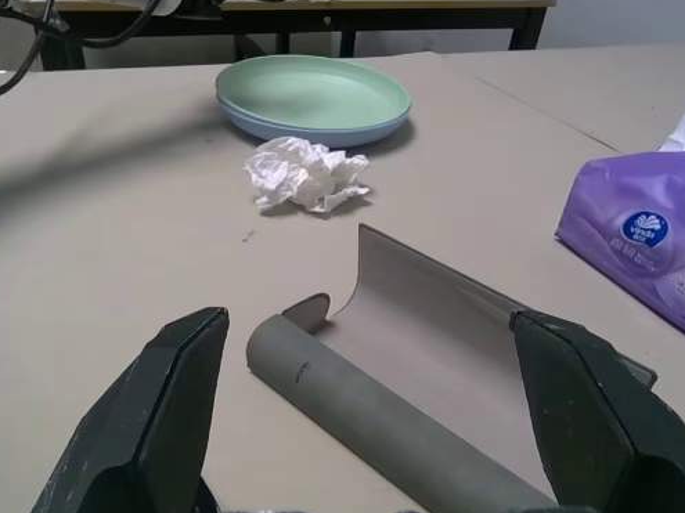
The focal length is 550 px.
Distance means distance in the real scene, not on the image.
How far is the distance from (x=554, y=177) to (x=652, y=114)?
280 mm

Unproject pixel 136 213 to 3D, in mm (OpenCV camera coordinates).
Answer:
(-144, -30, 375)

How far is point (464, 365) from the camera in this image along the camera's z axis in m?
0.28

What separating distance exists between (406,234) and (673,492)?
1.043ft

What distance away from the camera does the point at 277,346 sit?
250 mm

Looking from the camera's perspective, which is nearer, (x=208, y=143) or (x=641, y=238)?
(x=641, y=238)

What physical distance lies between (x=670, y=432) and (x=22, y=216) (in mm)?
384

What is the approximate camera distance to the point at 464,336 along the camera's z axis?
281 mm

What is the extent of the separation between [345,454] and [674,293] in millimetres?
221

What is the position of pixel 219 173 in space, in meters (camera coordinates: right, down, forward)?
(-0.099, -0.067, 0.438)

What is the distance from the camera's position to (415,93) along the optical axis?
2.175 ft

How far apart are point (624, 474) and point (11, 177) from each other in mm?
439

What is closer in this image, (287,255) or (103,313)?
(103,313)

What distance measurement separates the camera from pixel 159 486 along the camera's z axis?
3.19 inches

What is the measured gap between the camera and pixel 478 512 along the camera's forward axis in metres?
0.20

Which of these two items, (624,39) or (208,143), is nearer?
(208,143)

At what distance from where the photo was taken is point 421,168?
0.49m

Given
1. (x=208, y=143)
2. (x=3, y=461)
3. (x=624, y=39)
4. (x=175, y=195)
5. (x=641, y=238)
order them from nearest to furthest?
(x=3, y=461), (x=641, y=238), (x=175, y=195), (x=208, y=143), (x=624, y=39)

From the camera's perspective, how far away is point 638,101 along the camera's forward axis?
720 millimetres

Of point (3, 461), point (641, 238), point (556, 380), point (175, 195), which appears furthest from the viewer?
point (175, 195)

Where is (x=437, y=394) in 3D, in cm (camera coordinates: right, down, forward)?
(4.6, 6.7, 26.4)

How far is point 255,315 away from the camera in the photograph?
0.30 meters

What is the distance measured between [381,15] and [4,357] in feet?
3.68
